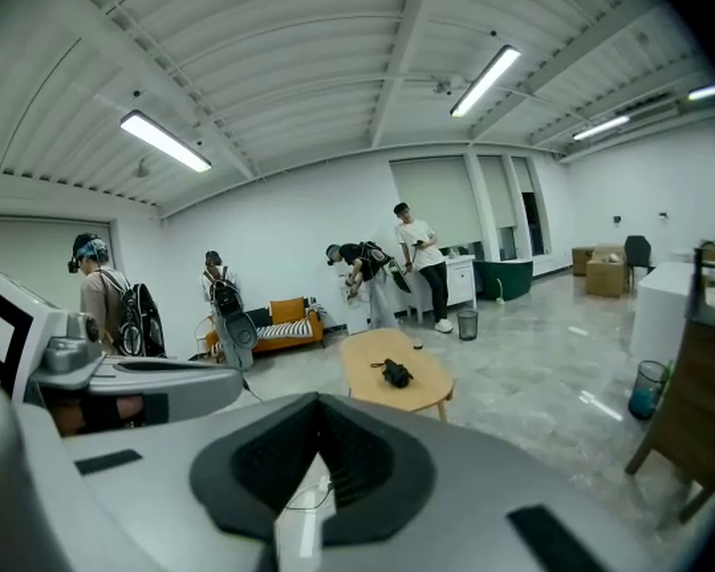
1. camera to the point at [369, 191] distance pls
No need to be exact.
About 304 cm.
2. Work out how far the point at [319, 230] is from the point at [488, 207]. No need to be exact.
Approximately 307 cm.
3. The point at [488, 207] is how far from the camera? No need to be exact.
The point at [488, 207] sits about 337 cm away.
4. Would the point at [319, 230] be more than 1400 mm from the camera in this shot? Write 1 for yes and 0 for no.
1
